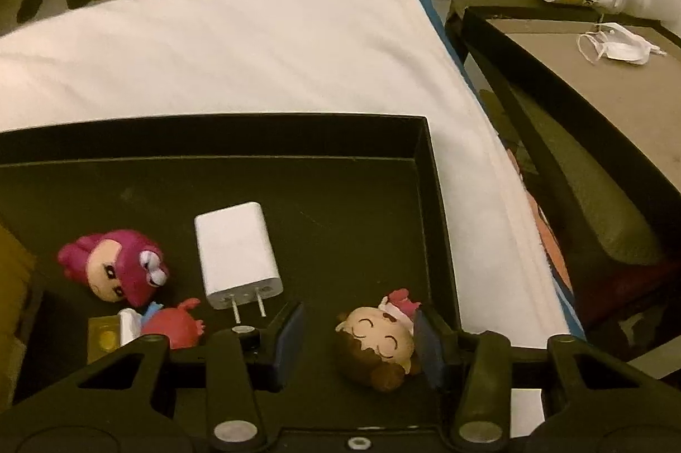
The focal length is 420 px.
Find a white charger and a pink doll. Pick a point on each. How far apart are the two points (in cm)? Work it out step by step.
White charger: pixel (238, 254), depth ≈ 19.7 cm
Pink doll: pixel (116, 265), depth ≈ 17.4 cm
Difference in the image plane ≈ 5.7 cm
Depth difference = 19.7 - 17.4 = 2.3 cm
Distance = sqrt(difference in the image plane^2 + depth difference^2) = sqrt(5.7^2 + 2.3^2) = 6.1 cm
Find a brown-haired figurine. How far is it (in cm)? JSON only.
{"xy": [380, 343], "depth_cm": 16.4}
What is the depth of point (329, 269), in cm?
21.5
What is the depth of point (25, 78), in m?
0.326
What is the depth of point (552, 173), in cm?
30.8
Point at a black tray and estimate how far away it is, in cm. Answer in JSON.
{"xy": [348, 201], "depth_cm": 24.3}
